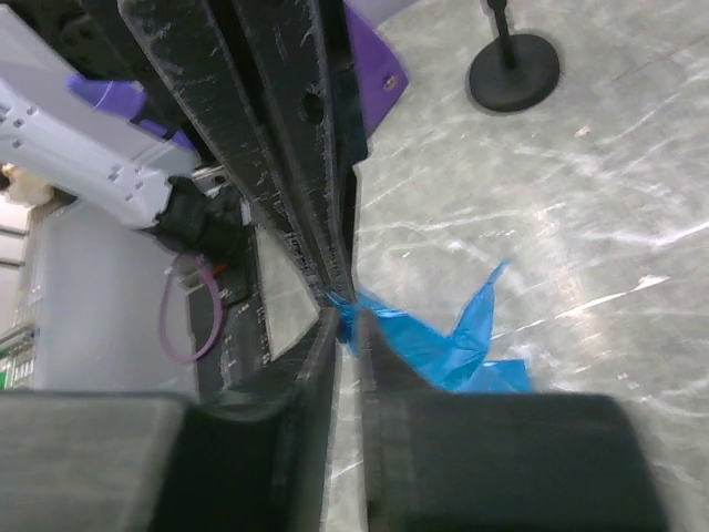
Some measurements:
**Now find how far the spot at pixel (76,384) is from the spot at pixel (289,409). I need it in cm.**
approx 80.8cm

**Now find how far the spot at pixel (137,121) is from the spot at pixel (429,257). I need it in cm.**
approx 35.7cm

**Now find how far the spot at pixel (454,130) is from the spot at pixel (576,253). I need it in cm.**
approx 21.5cm

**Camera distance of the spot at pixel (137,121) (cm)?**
The depth is 47.3cm.

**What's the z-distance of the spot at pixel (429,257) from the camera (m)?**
Looks like 0.503m.

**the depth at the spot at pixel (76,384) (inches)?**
Depth: 27.9in.

